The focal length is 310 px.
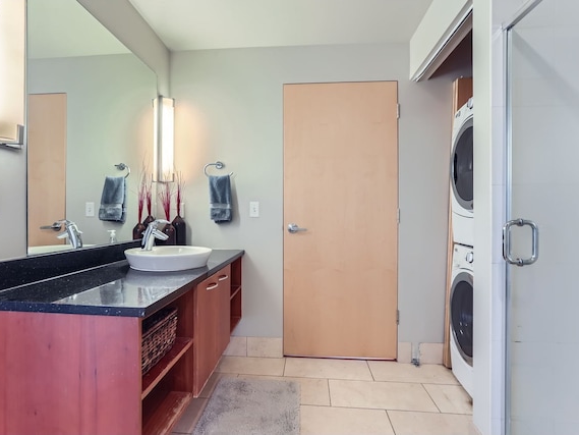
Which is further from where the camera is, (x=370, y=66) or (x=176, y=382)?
(x=370, y=66)

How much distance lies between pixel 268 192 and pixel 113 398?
1620 mm

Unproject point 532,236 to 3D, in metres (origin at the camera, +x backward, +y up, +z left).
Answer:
(-1.36, -0.08, -1.04)

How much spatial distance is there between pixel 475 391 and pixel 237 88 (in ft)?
7.70

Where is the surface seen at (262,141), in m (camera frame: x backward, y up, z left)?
(-2.29, 0.57, 0.21)

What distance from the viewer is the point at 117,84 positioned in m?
1.73

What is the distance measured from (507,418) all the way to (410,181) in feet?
4.69

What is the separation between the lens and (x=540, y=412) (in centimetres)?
145

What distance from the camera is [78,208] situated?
1440 millimetres

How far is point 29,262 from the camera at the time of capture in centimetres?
111

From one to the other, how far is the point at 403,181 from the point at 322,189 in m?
0.59

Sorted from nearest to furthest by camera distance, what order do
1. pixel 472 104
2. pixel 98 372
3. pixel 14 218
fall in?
pixel 98 372, pixel 14 218, pixel 472 104

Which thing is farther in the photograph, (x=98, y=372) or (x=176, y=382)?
(x=176, y=382)

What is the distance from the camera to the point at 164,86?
224cm

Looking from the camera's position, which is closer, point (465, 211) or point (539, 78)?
point (539, 78)

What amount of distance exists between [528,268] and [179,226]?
2.05 m

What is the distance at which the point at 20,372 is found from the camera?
90 centimetres

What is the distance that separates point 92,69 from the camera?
5.00ft

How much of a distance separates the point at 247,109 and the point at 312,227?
101 centimetres

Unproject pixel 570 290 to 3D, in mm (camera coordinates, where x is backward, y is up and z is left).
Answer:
(-1449, -334, -1279)

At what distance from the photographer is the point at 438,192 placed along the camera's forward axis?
224 cm

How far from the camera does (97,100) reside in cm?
157

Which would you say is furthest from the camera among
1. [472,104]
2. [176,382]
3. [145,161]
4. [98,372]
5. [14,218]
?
[145,161]
